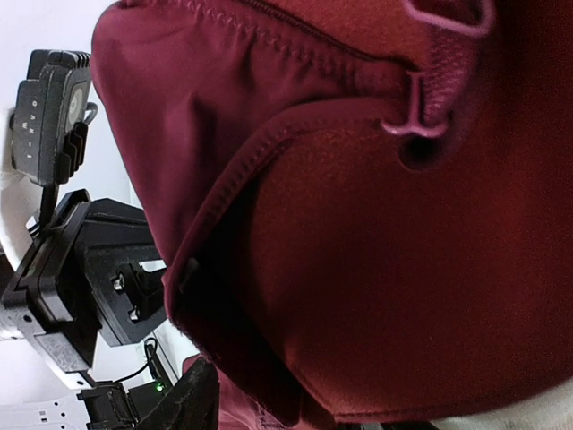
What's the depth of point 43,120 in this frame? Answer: Roughly 3 in from the viewpoint.
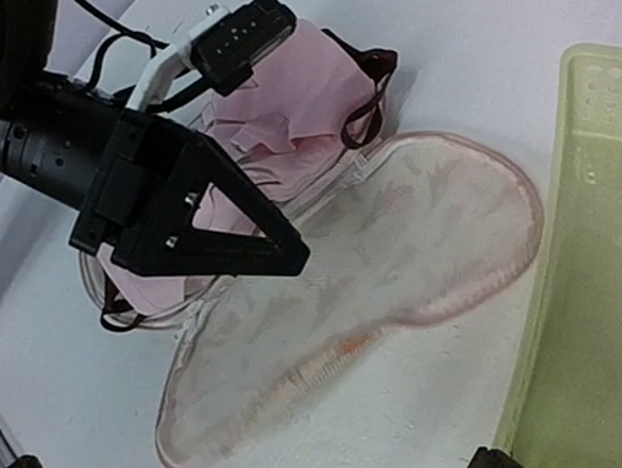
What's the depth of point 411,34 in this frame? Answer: Roughly 17 in from the viewpoint.
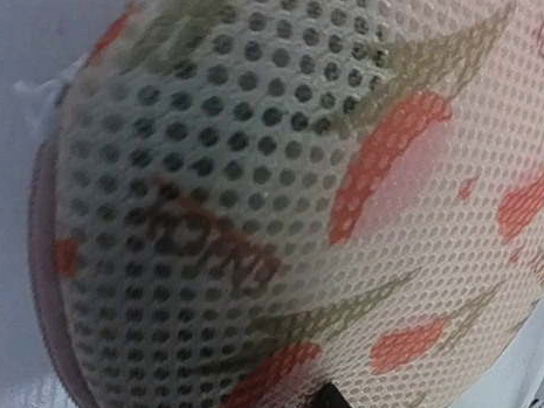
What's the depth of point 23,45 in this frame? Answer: Roughly 3 in from the viewpoint.
